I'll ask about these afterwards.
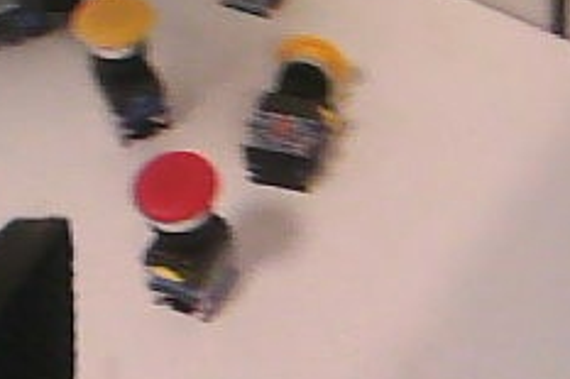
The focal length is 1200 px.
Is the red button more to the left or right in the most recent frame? left
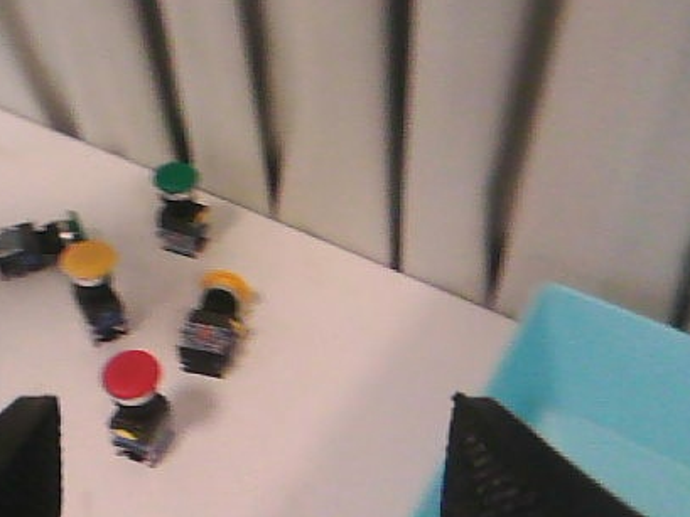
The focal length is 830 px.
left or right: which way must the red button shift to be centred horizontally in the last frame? right
